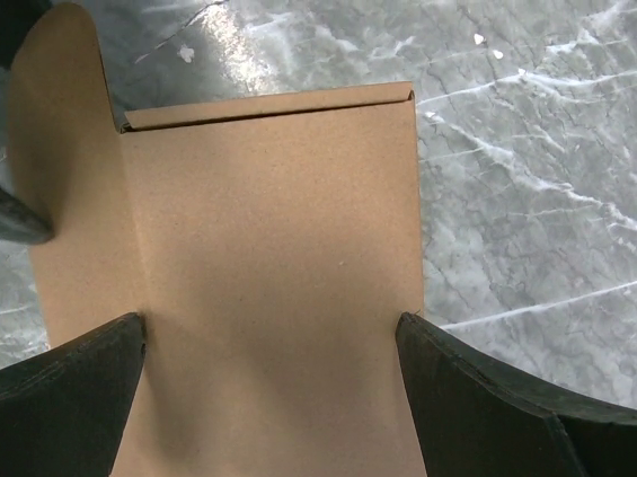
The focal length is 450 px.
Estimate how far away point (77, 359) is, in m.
0.103
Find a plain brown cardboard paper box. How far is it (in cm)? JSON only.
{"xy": [249, 222], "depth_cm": 14.2}
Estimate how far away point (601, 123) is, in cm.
19.5
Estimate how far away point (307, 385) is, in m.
0.153
